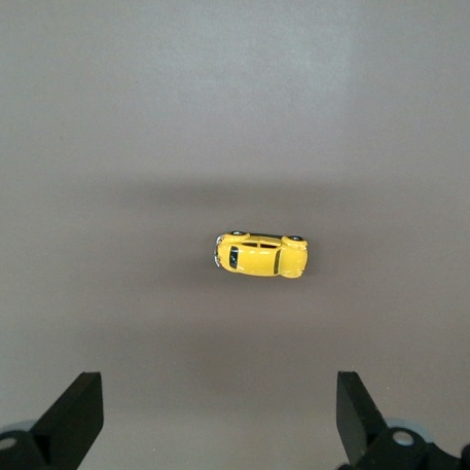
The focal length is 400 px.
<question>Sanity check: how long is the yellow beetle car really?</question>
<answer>10.9 cm</answer>
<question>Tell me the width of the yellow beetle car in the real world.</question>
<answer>4.8 cm</answer>
